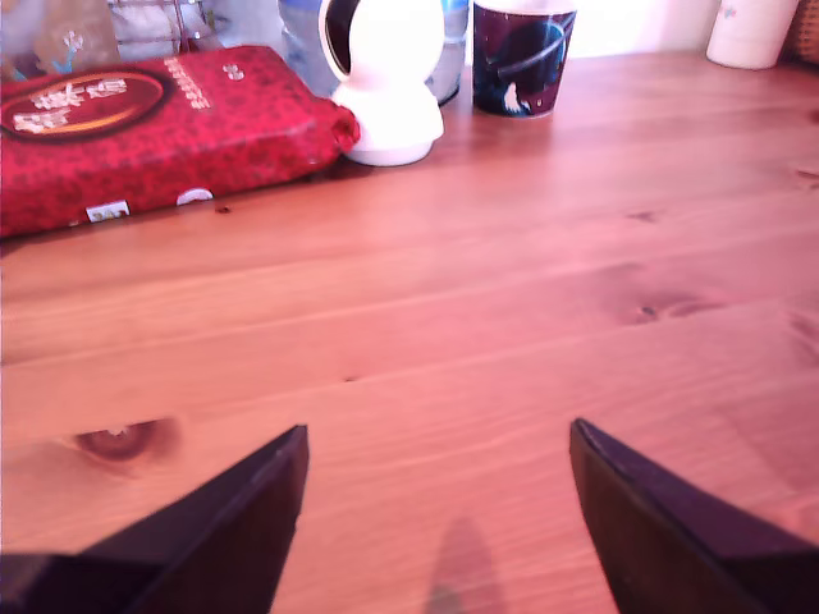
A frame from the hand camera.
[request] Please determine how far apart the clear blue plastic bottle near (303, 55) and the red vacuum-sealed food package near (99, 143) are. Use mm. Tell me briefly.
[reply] 181 millimetres or so.
